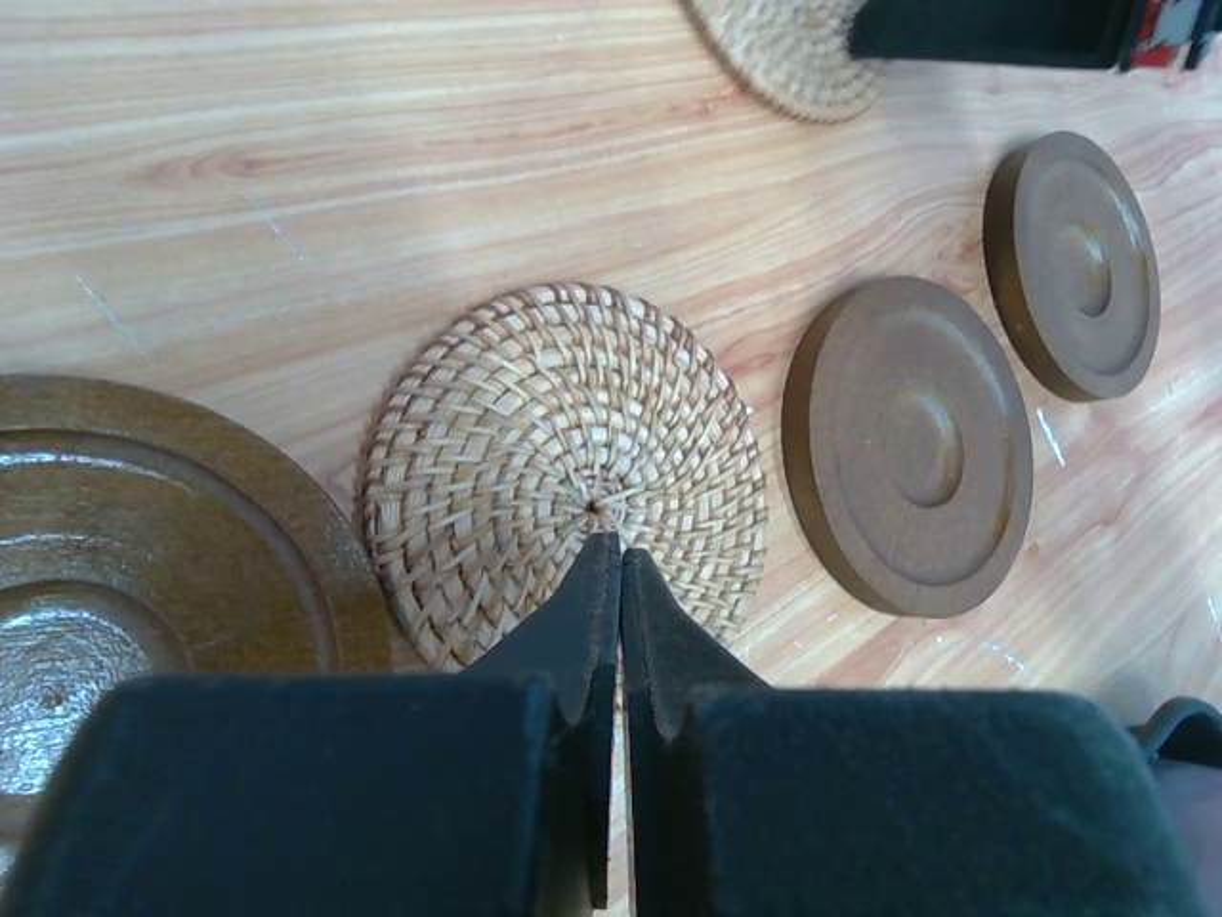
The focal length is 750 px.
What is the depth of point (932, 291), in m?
0.246
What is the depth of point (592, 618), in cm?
10.1
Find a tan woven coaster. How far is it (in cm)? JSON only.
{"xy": [566, 415], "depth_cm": 17.7}
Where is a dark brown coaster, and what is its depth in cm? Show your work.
Pixel: (1066, 234)
Edge pixels: (1046, 137), (1098, 397)
Size in pixels = sqrt((1098 - 1046)^2 + (397 - 137)^2) = 265 px
Real size ≈ 10.5 cm
Depth = focal length * real size / size in pixels = 750 * 10.5 / 265 = 29.7 cm
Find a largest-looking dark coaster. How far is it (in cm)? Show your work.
Pixel: (905, 438)
Edge pixels: (907, 279), (907, 614)
Size in pixels = 614 - 279 = 335 px
Real size ≈ 10.6 cm
Depth = focal length * real size / size in pixels = 750 * 10.6 / 335 = 23.7 cm
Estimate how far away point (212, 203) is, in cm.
14.7
